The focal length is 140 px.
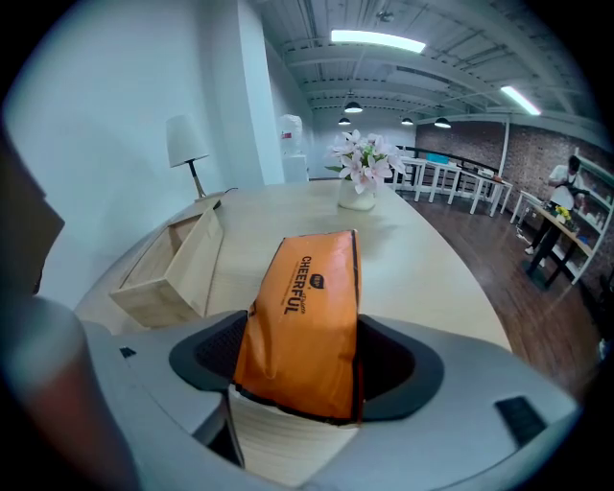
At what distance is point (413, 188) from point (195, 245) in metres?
3.551

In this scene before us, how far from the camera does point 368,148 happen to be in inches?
10.82

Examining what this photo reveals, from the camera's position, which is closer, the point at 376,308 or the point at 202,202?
the point at 376,308

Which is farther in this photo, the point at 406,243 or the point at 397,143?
the point at 397,143

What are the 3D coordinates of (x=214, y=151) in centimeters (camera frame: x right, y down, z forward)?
(-61.9, -63.2, 80.4)

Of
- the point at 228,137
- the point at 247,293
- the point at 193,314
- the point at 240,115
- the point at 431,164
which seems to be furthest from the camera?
the point at 431,164

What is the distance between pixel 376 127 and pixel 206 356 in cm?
577.5

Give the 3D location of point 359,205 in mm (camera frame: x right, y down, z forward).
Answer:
(143, -99, 359)

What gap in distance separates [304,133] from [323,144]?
1156mm

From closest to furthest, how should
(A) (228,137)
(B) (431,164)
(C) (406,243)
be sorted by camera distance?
(C) (406,243)
(A) (228,137)
(B) (431,164)

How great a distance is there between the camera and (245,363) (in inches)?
3.42

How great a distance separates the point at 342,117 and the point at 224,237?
5.526 metres

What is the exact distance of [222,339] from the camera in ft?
0.241

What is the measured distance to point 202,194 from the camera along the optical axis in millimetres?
508

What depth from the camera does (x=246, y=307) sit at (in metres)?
0.175

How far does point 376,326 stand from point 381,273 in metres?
0.136

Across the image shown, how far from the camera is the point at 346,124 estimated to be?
3827 mm

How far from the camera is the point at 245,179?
3.408 feet

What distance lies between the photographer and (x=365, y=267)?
0.211 m

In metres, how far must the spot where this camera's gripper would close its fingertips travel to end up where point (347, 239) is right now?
0.084

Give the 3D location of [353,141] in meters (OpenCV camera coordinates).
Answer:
(0.118, -0.247, 0.298)

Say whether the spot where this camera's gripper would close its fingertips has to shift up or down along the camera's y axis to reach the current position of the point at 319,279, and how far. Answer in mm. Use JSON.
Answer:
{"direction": "up", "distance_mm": 24}

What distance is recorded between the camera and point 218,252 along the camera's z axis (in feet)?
0.916

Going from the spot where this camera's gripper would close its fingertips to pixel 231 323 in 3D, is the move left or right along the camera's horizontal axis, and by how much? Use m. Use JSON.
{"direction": "left", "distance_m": 0.043}

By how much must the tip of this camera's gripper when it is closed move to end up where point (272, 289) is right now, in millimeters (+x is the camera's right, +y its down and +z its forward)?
(-20, -15, 11)

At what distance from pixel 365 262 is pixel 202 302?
0.807ft

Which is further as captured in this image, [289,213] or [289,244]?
[289,213]
